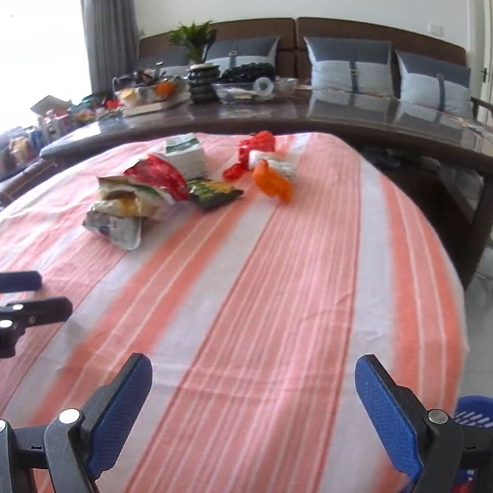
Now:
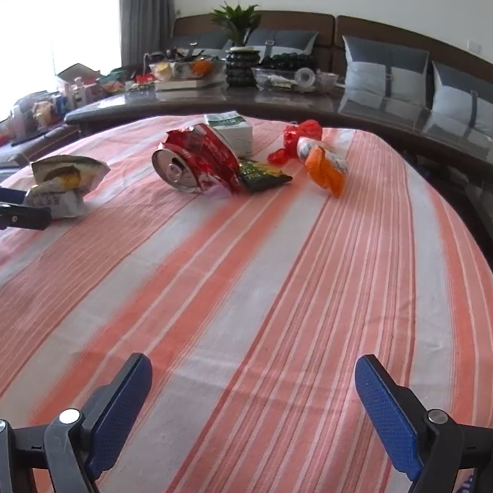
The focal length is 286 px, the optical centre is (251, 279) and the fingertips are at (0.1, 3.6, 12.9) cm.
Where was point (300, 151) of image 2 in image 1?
[250, 165]
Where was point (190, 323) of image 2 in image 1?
[149, 335]
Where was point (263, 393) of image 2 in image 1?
[208, 388]
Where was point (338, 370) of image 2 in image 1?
[276, 364]
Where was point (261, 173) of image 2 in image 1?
[212, 192]
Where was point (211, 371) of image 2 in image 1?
[165, 374]
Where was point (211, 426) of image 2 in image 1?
[166, 418]
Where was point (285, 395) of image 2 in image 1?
[227, 389]
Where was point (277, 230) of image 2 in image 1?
[226, 244]
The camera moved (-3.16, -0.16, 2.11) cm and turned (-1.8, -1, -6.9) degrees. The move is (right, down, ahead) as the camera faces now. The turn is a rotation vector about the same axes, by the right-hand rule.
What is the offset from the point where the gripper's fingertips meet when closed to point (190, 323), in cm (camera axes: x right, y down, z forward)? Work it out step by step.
Match in image 1: (149, 335)
Lens distortion: too large to triangulate
Depth ≈ 14.9 cm
Right of the camera = (x - centre x) × depth / focal length = (190 - 251) × 14.9 / 286 = -3.2 cm
Down from the camera = (y - centre y) × depth / focal length = (323 - 279) × 14.9 / 286 = 2.3 cm
From the fingertips = (right, down, depth) - fingertips = (-3.2, 2.3, 14.9) - (0.1, 3.6, 12.9) = (-3.3, -1.3, 2.0) cm
Would the fingertips close on that exact spot? no
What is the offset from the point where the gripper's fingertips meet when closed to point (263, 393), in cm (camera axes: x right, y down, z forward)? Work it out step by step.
Match in image 1: (208, 388)
Lens distortion: small
Corrected for the turn = (208, 388) rotated by (1.8, 1, 6.9) degrees = (201, 372)
Disparity in x = 201 - 263 = -62 px
Pixels from centre = 201 - 251 = -50 px
Depth = (focal length × move right - pixels from centre × move ahead) / disparity = (286 × (-3.16) - (-50) × 2.11) / (-62) = (-903.76 - (-105.5)) / (-62) = -798.26 / (-62) = 12.9 cm
Right of the camera ≈ 0.6 cm
Down from the camera ≈ 5.4 cm
From the fingertips = (right, down, depth) - fingertips = (0.6, 5.4, 12.9) - (0.1, 3.6, 12.9) = (0.5, 1.8, 0.0) cm
Would the fingertips close on that exact spot? maybe
